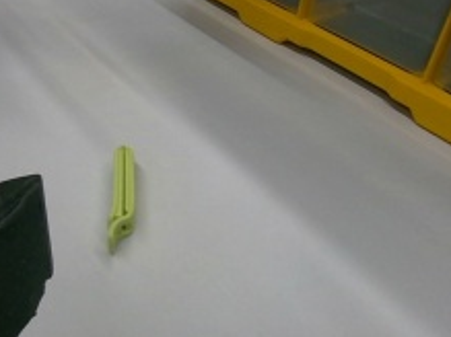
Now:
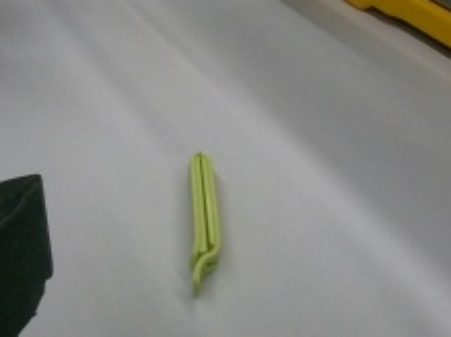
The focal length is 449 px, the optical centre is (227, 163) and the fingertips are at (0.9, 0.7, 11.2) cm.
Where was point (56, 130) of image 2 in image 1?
[3, 136]
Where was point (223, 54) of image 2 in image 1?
[154, 76]
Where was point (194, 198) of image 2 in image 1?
[115, 177]
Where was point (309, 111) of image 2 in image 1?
[225, 119]
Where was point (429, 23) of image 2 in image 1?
[331, 51]
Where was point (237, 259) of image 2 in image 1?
[152, 228]
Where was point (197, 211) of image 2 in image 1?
[116, 186]
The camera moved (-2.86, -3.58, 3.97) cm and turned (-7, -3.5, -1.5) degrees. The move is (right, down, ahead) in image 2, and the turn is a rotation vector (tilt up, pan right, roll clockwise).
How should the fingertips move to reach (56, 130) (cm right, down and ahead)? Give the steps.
In image 1: (3, 136)
Lens distortion: small
Without the rotation = (3, 136) rotated by (7, 3.5, 1.5) degrees = (35, 76)
Disparity in y = 76 - 130 = -54 px
Pixels from centre = 76 - 163 = -87 px
Depth = (focal length · move down - pixels from centre · move ahead) / disparity = (449 · (-3.58) - (-87) · 3.97) / (-54) = (-1607.42 - (-345.39)) / (-54) = -1262.03 / (-54) = 23.4 cm
Right of the camera = (x - centre x) · depth / focal length = (56 - 227) · 23.4 / 449 = -8.9 cm
Down from the camera = (y - centre y) · depth / focal length = (130 - 163) · 23.4 / 449 = -1.7 cm
From the fingertips = (right, down, depth) - fingertips = (-8.9, -1.7, 23.4) - (0.9, 0.7, 11.2) = (-9.8, -2.4, 12.2) cm
If I closed now, would that point be between the fingertips? no
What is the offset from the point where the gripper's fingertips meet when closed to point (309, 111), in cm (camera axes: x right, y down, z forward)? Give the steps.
In image 1: (225, 119)
Lens distortion: small
Without the rotation = (225, 119) rotated by (7, 3.5, 1.5) degrees = (255, 63)
Disparity in x = 255 - 309 = -54 px
Pixels from centre = 255 - 227 = 28 px
Depth = (focal length · move right - pixels from centre · move ahead) / disparity = (449 · (-2.86) - 28 · 3.97) / (-54) = (-1284.14 - 111.16) / (-54) = -1395.3 / (-54) = 25.8 cm
Right of the camera = (x - centre x) · depth / focal length = (309 - 227) · 25.8 / 449 = 4.7 cm
Down from the camera = (y - centre y) · depth / focal length = (111 - 163) · 25.8 / 449 = -3.0 cm
From the fingertips = (right, down, depth) - fingertips = (4.7, -3.0, 25.8) - (0.9, 0.7, 11.2) = (3.8, -3.7, 14.6) cm
If I closed now, would that point be between the fingertips? no
